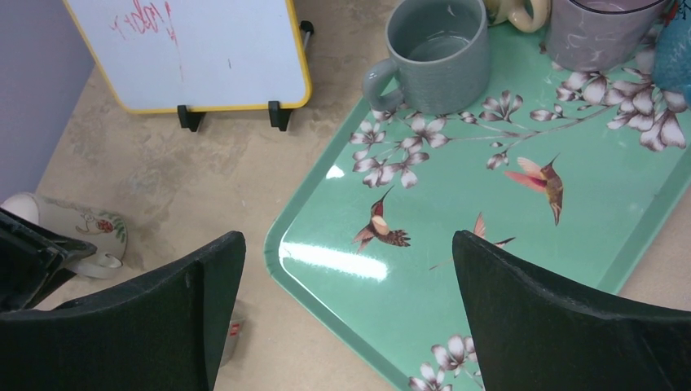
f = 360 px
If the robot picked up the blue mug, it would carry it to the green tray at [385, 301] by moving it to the left in the frame.
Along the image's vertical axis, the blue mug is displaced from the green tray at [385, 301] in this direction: up.
